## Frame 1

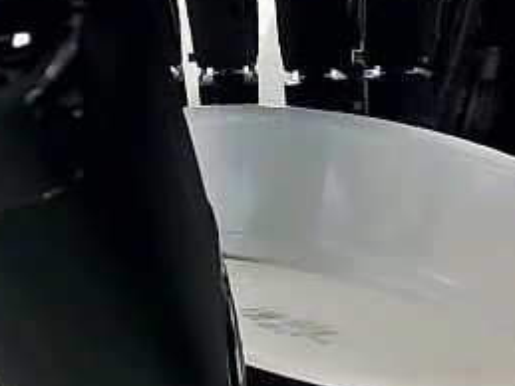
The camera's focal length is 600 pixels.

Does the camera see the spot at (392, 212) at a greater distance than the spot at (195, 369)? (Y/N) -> Y
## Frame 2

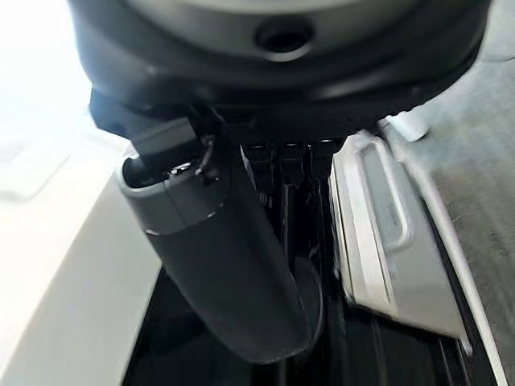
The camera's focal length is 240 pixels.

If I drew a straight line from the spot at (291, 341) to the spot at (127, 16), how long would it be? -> 10.4 cm
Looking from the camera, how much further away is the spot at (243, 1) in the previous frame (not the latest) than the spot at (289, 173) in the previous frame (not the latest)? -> 2.4 cm
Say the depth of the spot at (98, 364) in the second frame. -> 9.0 cm
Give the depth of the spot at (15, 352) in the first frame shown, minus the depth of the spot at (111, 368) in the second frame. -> -2.2 cm
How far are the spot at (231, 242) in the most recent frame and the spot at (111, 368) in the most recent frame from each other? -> 7.8 cm
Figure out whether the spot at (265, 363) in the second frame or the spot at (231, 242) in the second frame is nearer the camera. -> The spot at (231, 242) in the second frame
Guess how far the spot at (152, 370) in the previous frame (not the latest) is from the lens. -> 7.6 cm
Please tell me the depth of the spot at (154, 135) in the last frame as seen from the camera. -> 5.3 cm
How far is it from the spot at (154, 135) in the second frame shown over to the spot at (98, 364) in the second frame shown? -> 8.9 cm
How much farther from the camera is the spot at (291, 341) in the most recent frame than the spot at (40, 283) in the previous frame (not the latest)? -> 2.9 cm
